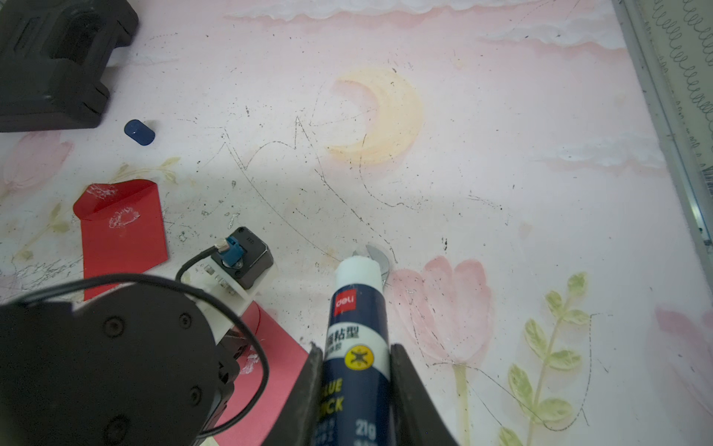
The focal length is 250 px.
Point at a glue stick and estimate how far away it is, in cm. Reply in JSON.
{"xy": [352, 423], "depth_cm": 6.3}
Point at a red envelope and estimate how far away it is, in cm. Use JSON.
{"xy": [117, 211], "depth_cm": 33.6}
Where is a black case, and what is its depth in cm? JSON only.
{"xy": [60, 38], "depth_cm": 36.9}
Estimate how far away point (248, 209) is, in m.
0.320
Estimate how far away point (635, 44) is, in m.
0.338
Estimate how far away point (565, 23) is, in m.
0.358
